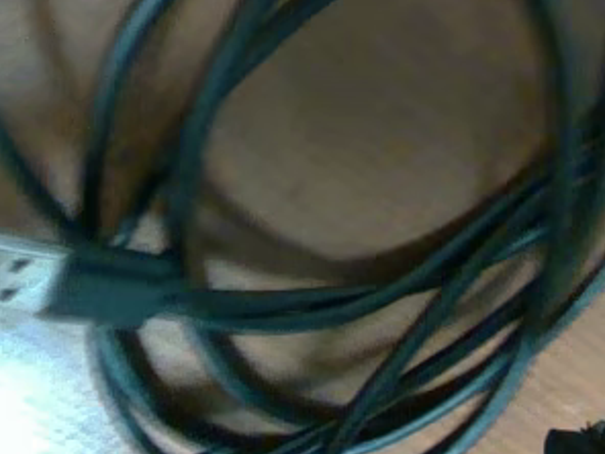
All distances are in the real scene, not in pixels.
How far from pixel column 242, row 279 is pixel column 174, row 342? approx. 2.0cm
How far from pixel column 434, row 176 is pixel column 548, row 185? approx. 2.7cm
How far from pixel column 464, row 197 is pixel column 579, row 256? approx. 3.5cm
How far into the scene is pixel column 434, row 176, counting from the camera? approx. 15.3cm
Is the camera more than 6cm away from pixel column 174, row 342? yes
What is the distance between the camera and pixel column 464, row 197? approx. 15.6cm
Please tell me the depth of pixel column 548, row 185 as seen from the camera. approx. 15.7cm
